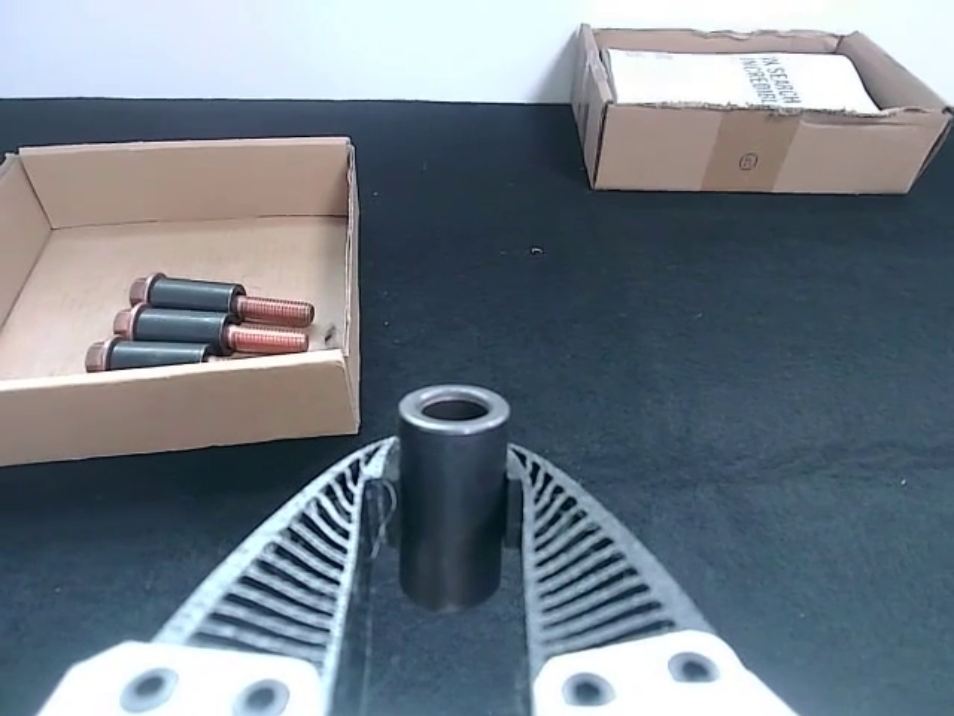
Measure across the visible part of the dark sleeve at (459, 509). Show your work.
Real span ≈ 4.1 cm
Endpoints: (459, 385), (459, 610)
Span in pixels = 610 - 385 = 225 px
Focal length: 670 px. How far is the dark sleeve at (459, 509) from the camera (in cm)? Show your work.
Distance from the camera = focal length * real span / span in pixels = 670 * 4.1 / 225 = 12.2 cm
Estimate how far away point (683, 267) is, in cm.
34.0
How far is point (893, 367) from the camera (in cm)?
29.0
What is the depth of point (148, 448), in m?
0.25
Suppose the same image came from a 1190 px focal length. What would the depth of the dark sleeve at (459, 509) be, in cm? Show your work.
Distance from the camera = focal length * real span / span in pixels = 1190 * 4.1 / 225 = 21.7 cm
